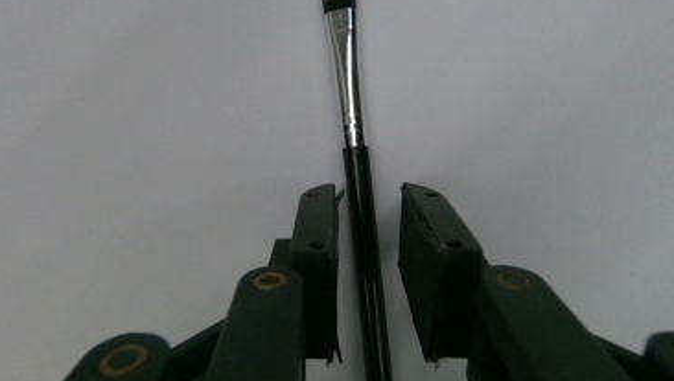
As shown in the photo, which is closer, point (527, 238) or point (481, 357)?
point (481, 357)

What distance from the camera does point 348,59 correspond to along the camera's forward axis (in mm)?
116

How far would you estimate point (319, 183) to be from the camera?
0.386ft

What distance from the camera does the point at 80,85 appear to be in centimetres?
12.0

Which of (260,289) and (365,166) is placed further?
(365,166)

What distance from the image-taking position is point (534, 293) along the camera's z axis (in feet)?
0.216

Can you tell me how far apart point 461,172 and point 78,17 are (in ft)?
0.412

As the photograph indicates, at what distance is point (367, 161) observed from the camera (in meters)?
0.116

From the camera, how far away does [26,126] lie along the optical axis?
120 millimetres

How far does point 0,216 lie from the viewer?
11.9 centimetres

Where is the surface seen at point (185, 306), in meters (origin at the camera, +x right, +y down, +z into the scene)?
(-0.045, 0.035, 0.117)

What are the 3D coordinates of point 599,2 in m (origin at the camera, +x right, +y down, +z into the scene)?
(0.076, -0.055, 0.117)

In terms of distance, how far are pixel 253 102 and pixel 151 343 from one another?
3.07 inches

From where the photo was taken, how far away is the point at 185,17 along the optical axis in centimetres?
12.0

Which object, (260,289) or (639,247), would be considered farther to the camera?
(639,247)

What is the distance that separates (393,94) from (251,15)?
0.049m

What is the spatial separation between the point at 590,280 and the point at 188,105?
128 mm

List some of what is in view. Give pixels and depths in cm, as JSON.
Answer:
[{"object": "thin makeup brush", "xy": [356, 170], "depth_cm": 11.4}]
